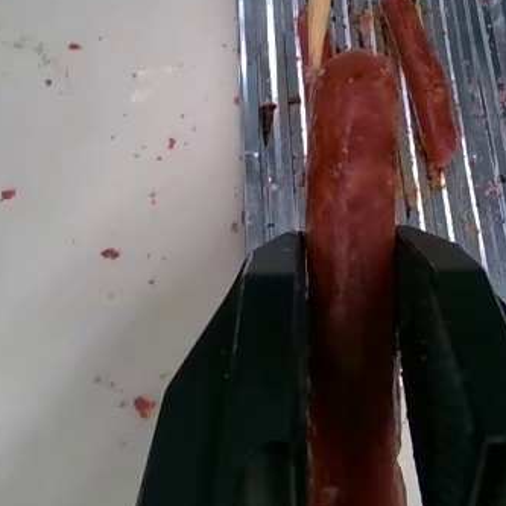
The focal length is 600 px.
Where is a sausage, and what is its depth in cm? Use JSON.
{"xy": [415, 53], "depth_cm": 28.1}
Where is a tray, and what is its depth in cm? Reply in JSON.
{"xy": [493, 205], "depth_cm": 27.2}
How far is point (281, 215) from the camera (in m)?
0.269
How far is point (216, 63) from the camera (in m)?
0.302
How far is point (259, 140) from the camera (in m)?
0.275
